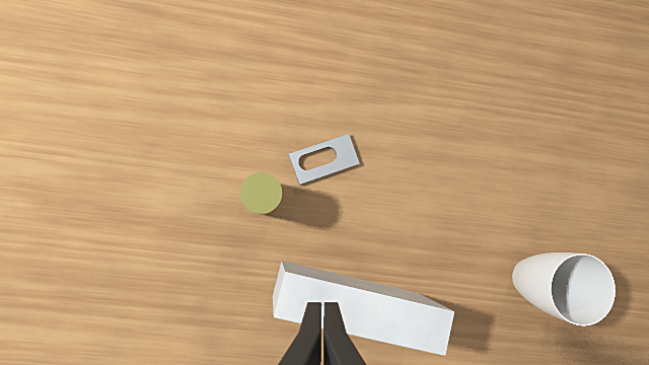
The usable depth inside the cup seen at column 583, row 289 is 3.1 inches.
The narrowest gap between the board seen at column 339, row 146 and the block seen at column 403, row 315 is 3.1 inches.
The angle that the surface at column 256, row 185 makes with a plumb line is 90°.
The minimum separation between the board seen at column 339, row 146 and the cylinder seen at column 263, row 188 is 0.9 inches.
